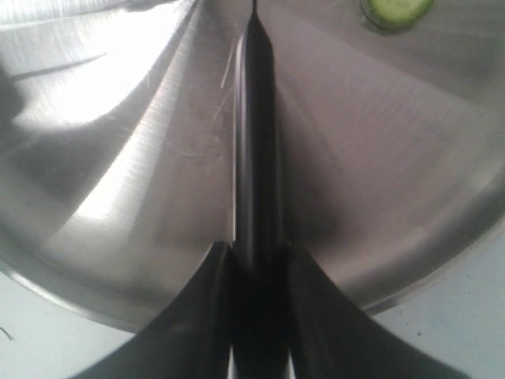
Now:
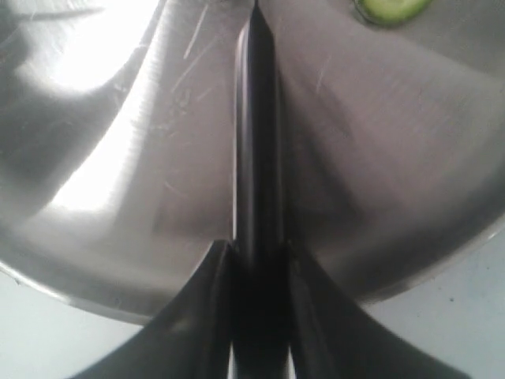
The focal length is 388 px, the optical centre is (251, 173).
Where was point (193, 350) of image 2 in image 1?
on the gripper
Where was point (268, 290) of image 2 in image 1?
on the gripper
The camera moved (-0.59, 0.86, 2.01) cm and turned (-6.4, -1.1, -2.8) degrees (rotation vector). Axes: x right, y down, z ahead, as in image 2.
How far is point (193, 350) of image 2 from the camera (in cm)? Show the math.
Same point in image 1: it moves with the camera, so can't triangulate
Depth by eye ≈ 6.5 cm
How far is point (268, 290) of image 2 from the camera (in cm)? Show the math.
Same point in image 1: it moves with the camera, so can't triangulate
Depth by eye ≈ 9.2 cm
